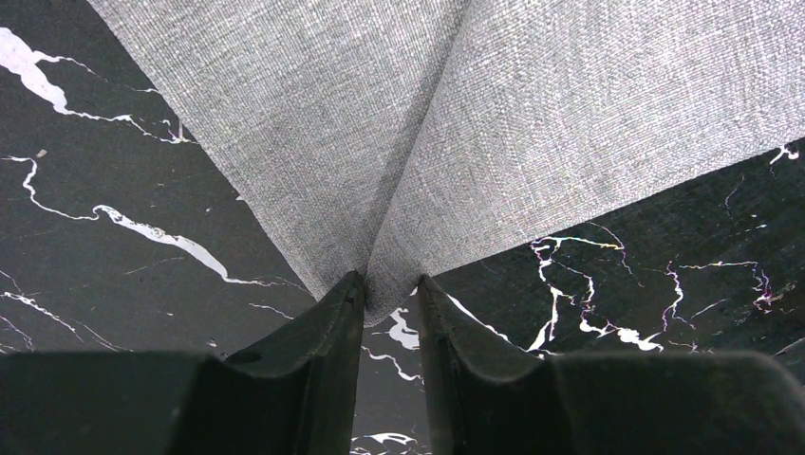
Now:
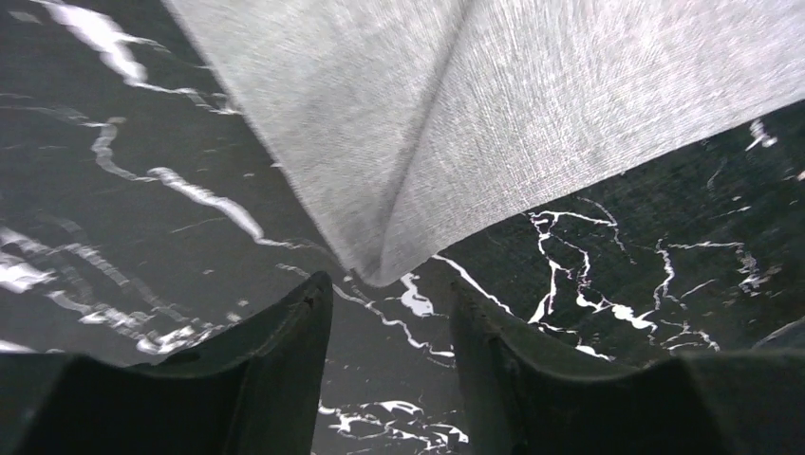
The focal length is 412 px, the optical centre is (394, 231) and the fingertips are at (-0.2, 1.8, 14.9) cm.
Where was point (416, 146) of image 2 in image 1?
[401, 173]
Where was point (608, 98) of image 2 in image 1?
[619, 120]
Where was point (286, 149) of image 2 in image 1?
[247, 178]
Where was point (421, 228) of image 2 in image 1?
[406, 261]
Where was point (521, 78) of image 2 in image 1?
[523, 99]
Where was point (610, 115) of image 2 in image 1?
[621, 139]
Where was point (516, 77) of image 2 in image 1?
[518, 99]
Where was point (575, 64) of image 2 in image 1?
[584, 83]
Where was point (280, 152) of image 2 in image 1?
[240, 181]
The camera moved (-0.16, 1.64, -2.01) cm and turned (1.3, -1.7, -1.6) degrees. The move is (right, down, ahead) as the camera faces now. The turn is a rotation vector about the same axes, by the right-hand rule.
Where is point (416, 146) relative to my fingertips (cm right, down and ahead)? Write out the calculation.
In image 1: (401, 173)
Lens distortion: small
Without the rotation = (401, 173) rotated by (-1.3, 1.7, 1.6) degrees = (415, 183)
Disparity in y = 183 - 146 = 37 px
Pixels from centre = 183 - 231 = -48 px
Depth = (focal length · move down - pixels from centre · move ahead) / disparity = (412 · 1.64 - (-48) · (-2.01)) / 37 = (675.68 - 96.48) / 37 = 579.2 / 37 = 15.7 cm
Right of the camera = (x - centre x) · depth / focal length = (416 - 394) · 15.7 / 412 = 0.8 cm
Down from the camera = (y - centre y) · depth / focal length = (146 - 231) · 15.7 / 412 = -3.2 cm
From the fingertips = (right, down, depth) - fingertips = (0.8, -3.2, 15.7) - (-0.2, 1.8, 14.9) = (1.0, -5.0, 0.8) cm
Between the fingers? no
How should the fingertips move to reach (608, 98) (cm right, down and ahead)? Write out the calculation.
In image 1: (619, 120)
Lens distortion: small
Without the rotation = (619, 120) rotated by (-1.3, 1.7, 1.6) degrees = (637, 135)
Disparity in y = 135 - 98 = 37 px
Pixels from centre = 135 - 231 = -96 px
Depth = (focal length · move down - pixels from centre · move ahead) / disparity = (412 · 1.64 - (-96) · (-2.01)) / 37 = (675.68 - 192.96) / 37 = 482.72 / 37 = 13.0 cm
Right of the camera = (x - centre x) · depth / focal length = (608 - 394) · 13.0 / 412 = 6.8 cm
Down from the camera = (y - centre y) · depth / focal length = (98 - 231) · 13.0 / 412 = -4.2 cm
From the fingertips = (right, down, depth) - fingertips = (6.8, -4.2, 13.0) - (-0.2, 1.8, 14.9) = (7.0, -6.0, -1.9) cm
Between the fingers? no
